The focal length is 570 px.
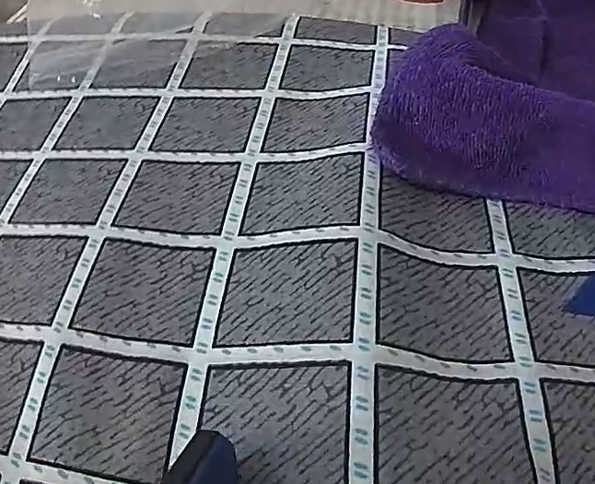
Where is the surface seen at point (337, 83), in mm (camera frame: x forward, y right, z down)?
(222, 14, -64)

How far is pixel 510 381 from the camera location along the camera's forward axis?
0.424 ft

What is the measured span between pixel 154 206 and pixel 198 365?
0.208 feet

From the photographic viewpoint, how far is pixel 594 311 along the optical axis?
14.4 centimetres

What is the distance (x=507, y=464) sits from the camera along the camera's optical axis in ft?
0.372

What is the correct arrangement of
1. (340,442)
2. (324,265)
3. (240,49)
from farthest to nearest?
(240,49), (324,265), (340,442)

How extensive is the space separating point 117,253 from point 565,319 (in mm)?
131

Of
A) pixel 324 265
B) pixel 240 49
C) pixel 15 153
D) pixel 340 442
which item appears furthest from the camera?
pixel 240 49

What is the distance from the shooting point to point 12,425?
4.97 inches

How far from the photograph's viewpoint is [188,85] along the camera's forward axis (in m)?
0.227

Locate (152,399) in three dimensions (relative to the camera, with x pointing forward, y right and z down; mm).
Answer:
(132, -37, 37)

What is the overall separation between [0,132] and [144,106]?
65mm

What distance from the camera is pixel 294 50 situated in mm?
240

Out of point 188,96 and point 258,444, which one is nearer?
point 258,444

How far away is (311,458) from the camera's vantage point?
118mm

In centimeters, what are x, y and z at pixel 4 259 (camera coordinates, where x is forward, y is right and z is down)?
(16.7, -9.6, 0.4)

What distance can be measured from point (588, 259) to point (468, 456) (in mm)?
79

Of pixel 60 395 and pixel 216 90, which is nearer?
pixel 60 395

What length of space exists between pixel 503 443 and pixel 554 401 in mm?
19

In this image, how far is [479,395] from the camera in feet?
0.418

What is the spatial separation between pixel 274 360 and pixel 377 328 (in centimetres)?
2.7

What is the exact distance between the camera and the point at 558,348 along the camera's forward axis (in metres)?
0.136
